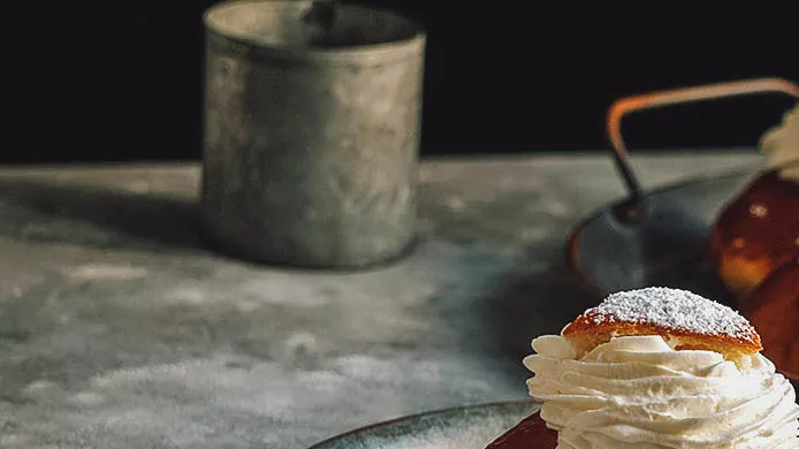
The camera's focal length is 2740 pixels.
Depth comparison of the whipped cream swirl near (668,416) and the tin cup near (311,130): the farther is the tin cup.
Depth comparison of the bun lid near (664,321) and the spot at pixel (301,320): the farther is the spot at pixel (301,320).
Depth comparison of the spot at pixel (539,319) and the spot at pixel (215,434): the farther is the spot at pixel (539,319).
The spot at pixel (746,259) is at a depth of 89.8 cm.
